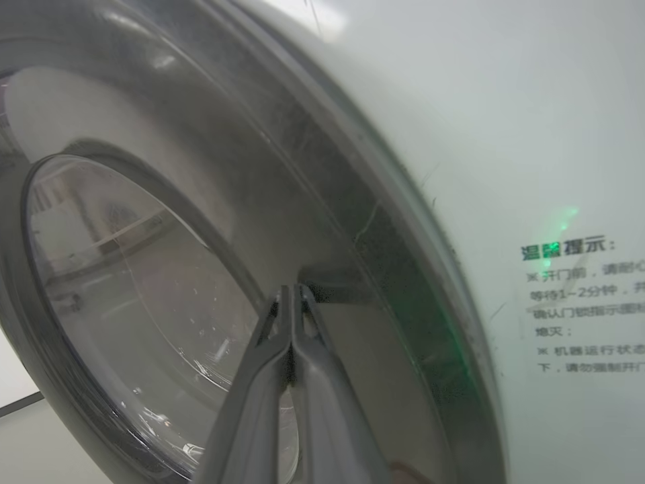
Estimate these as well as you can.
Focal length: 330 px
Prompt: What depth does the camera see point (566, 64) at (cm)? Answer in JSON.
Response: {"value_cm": 10.1}

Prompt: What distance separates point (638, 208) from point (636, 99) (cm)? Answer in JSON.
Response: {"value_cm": 3.0}

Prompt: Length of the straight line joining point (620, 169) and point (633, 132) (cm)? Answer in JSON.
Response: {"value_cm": 1.0}

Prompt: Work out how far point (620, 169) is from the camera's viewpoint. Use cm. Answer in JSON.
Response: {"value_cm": 10.2}

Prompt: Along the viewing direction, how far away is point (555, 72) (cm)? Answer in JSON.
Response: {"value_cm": 10.3}

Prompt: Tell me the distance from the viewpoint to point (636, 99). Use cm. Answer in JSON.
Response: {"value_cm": 9.5}

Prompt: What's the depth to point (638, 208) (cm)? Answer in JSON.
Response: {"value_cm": 10.3}

